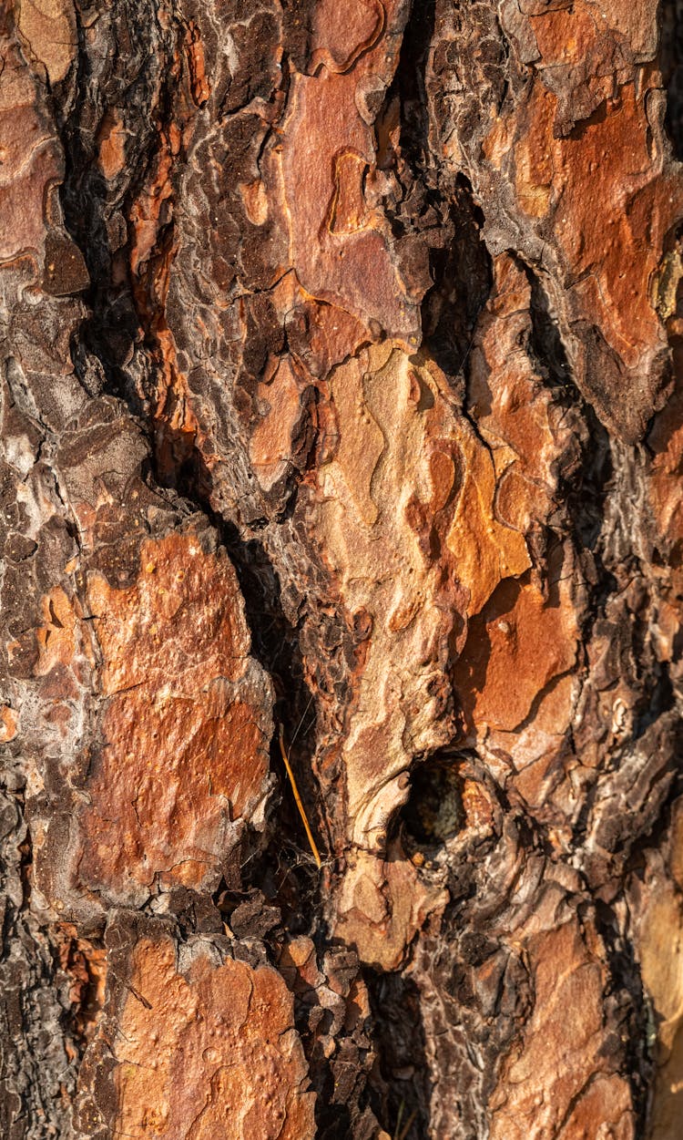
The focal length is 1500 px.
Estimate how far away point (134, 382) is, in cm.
40.6
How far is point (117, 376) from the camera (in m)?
0.404
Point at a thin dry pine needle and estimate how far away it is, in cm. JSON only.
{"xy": [299, 800], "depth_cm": 41.9}
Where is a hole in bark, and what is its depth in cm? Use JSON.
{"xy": [433, 804], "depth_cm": 43.9}
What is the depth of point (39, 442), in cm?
39.1
